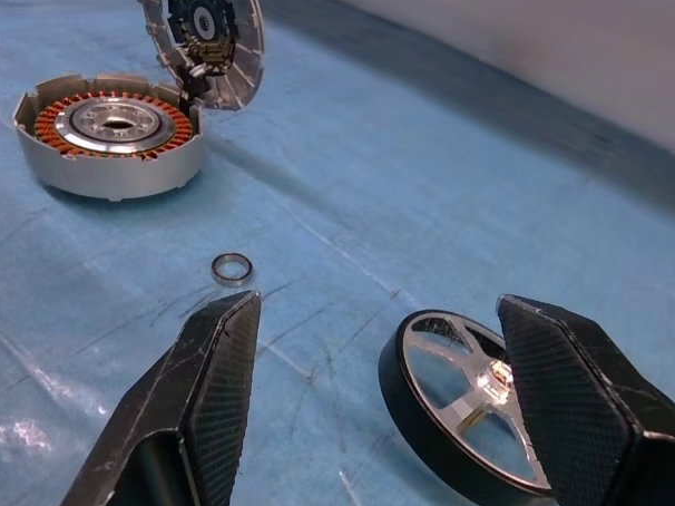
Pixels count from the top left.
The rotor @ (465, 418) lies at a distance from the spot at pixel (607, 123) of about fifty-two centimetres.
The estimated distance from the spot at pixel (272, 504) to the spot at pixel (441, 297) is fourteen centimetres.
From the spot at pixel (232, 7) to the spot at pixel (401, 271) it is seventeen centimetres.
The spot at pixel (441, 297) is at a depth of twenty-four centimetres.
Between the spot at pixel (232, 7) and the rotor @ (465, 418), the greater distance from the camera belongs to the spot at pixel (232, 7).
